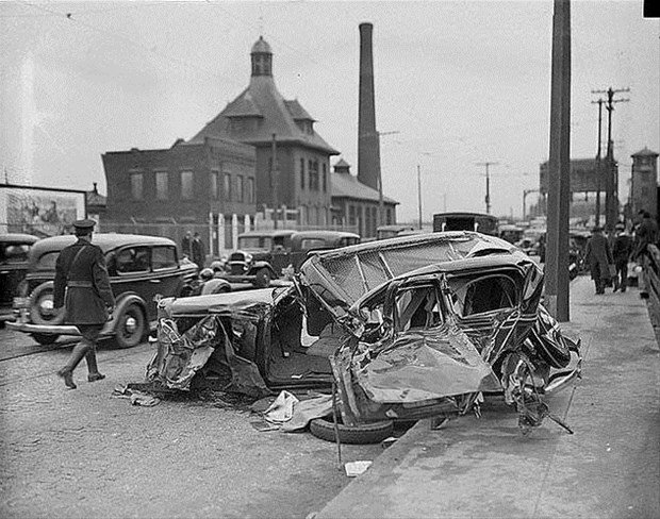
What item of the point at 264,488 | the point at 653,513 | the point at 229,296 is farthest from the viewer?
the point at 229,296

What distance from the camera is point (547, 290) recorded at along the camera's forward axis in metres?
13.6

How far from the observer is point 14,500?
552cm

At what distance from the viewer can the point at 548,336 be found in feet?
25.5

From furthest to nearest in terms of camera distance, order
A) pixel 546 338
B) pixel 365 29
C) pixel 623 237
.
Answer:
pixel 365 29 → pixel 623 237 → pixel 546 338

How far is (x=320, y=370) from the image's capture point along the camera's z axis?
347 inches

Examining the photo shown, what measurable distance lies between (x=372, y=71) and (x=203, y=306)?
192 feet

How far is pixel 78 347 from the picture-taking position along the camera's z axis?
9.32m

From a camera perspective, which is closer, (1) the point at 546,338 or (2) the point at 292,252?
(1) the point at 546,338

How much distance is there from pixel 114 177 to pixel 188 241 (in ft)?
65.0

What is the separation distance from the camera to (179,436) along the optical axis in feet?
23.6

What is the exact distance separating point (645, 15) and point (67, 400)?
6696 mm

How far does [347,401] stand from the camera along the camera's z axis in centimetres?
614

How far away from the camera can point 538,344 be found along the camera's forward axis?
7594 mm

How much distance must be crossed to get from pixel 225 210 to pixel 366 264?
131 feet

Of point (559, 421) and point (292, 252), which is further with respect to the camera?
point (292, 252)

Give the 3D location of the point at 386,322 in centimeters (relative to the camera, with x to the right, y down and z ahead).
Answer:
(46, 52, 675)

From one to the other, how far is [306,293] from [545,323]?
2311 mm

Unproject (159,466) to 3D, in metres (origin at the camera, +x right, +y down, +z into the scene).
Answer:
(-1.30, 1.57, 6.28)

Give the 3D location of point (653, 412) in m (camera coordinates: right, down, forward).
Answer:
(2.91, 1.38, 7.45)

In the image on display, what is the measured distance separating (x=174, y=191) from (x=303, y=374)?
37.8 m

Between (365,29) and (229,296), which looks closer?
(229,296)

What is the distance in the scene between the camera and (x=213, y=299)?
893 cm
